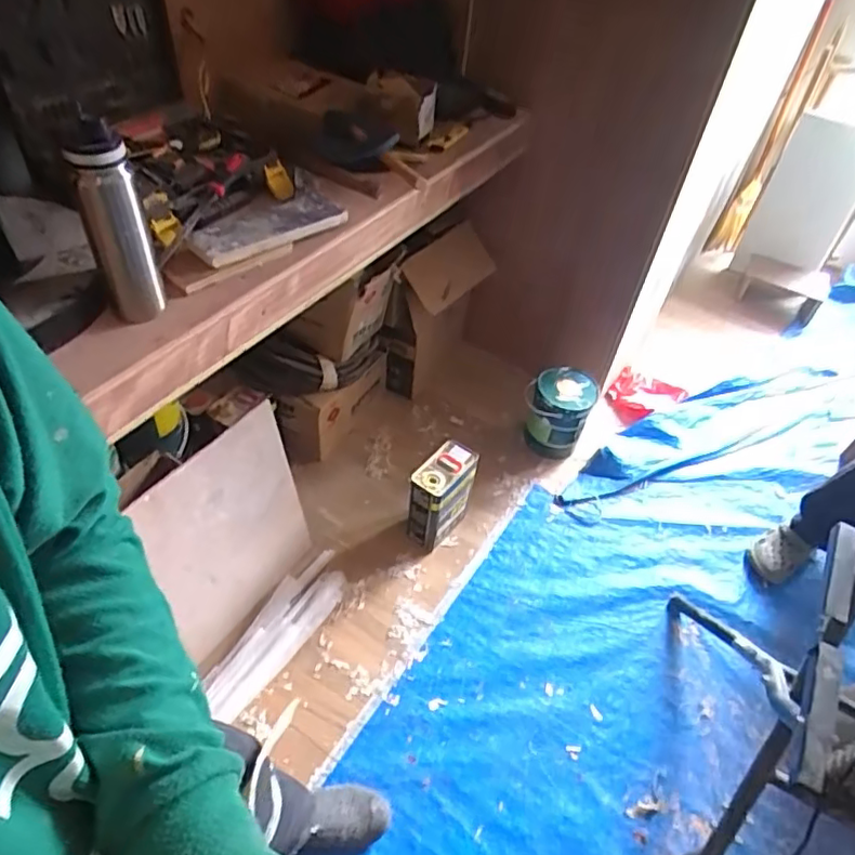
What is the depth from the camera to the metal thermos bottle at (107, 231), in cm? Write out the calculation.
Opposite edges: (83, 114), (144, 322)
Physical span across the line of sight ≈ 28.5 cm
Span in the image = √((144 - 83)² + (322 - 114)²) = 217 px
Focal length ≈ 630 px
Distance from the camera = focal length · physical span / span in the image = 630 · 28.5 / 217 = 82.7 cm
